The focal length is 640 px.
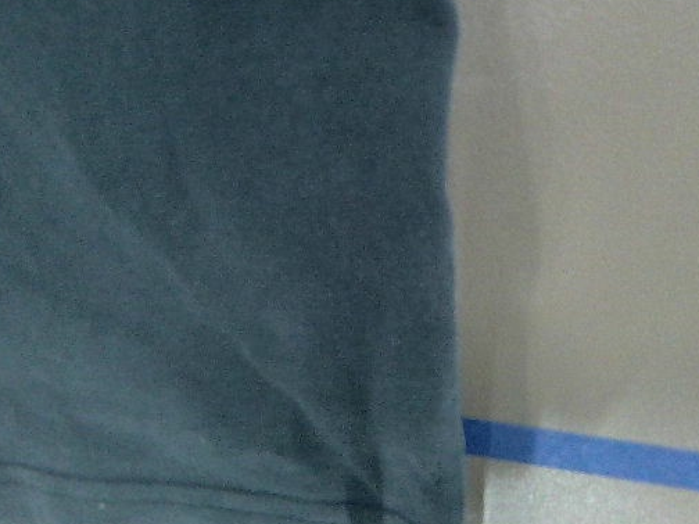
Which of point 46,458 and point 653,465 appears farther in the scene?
point 46,458

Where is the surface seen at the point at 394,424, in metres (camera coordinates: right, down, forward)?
(0.010, 0.035, 0.140)

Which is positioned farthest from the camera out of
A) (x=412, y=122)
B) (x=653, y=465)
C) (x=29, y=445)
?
(x=29, y=445)

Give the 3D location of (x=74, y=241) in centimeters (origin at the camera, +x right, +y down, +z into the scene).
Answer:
(-6.3, -0.5, 14.8)

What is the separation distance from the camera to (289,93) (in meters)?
0.124

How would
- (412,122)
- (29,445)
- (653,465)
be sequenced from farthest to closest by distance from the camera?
1. (29,445)
2. (653,465)
3. (412,122)

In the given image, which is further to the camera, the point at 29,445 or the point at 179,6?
the point at 29,445

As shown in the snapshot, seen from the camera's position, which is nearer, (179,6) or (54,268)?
(179,6)

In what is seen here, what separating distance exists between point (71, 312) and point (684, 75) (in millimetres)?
140

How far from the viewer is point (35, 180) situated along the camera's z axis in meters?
0.145

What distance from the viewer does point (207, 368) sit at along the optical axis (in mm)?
151

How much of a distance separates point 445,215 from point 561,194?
0.076ft

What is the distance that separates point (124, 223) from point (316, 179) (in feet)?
0.148

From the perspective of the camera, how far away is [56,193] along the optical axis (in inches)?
5.68

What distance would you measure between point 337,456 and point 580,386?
5.8 centimetres

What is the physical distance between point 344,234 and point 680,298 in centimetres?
6.9

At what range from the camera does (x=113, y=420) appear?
162 mm

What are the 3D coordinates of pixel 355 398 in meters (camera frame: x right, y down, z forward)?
(0.001, 0.030, 0.143)

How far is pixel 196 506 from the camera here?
16.9cm

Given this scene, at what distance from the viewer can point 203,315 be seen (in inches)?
5.77

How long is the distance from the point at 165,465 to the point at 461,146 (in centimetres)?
10.9

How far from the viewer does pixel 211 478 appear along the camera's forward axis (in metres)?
0.164

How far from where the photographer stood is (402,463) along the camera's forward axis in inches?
5.66
